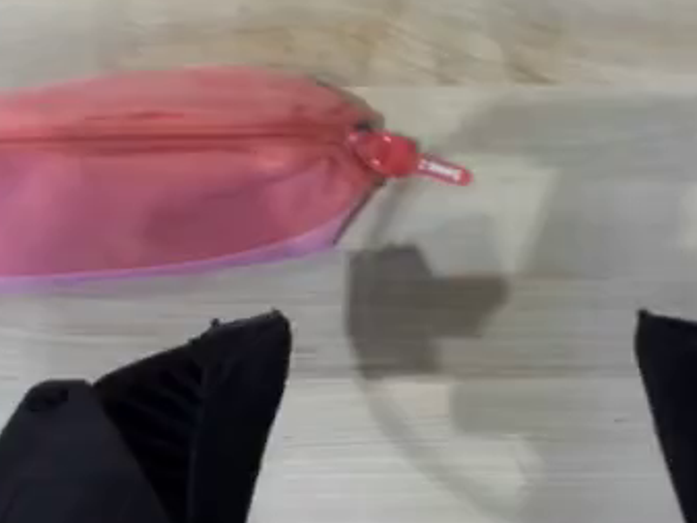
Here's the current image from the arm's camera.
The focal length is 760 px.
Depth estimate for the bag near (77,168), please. 295 millimeters
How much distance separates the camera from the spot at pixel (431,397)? 360 millimeters
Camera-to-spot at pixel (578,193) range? 342 millimeters
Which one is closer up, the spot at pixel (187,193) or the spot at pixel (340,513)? the spot at pixel (187,193)
